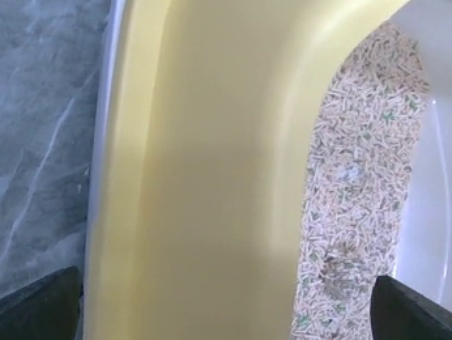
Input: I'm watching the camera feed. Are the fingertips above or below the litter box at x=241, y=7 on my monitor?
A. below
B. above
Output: A
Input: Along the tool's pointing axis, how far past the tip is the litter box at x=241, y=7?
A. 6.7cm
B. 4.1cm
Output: A
